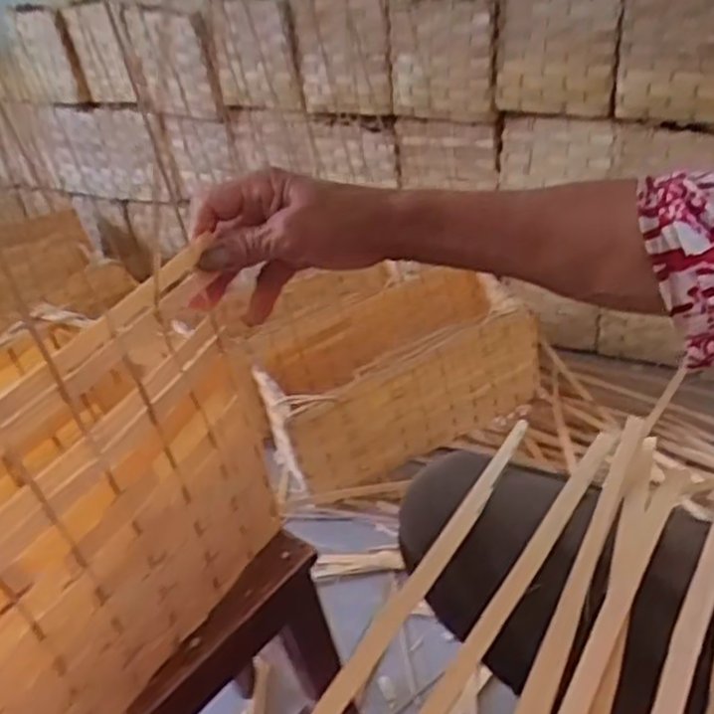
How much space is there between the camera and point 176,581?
512 millimetres

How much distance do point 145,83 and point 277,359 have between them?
99.7cm

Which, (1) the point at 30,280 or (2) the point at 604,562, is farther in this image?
(1) the point at 30,280

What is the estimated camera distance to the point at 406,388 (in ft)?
3.506

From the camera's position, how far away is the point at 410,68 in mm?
1117

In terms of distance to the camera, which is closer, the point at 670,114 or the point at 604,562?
the point at 604,562

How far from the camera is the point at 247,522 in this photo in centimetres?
58.1

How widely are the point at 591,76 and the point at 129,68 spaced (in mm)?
1283

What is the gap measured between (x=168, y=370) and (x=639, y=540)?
326 mm

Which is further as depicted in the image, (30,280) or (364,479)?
(30,280)

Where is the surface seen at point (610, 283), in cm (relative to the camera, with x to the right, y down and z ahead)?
(14.6, -4.2, 43.1)

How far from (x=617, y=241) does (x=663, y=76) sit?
685 millimetres

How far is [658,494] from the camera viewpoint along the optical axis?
0.527 metres

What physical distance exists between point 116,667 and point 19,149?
1.730 metres

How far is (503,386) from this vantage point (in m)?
1.152

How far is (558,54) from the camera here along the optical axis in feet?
3.313

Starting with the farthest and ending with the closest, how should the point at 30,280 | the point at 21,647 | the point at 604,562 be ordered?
the point at 30,280 > the point at 604,562 > the point at 21,647

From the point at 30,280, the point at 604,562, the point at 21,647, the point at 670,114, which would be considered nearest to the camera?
the point at 21,647

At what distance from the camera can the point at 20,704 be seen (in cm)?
40.5

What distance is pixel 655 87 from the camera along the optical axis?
1.000 meters

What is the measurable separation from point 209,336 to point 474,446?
757 millimetres

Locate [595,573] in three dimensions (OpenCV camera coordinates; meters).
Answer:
(0.151, 0.138, 0.474)

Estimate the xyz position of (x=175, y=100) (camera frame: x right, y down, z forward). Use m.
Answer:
(-0.375, -0.529, 1.538)
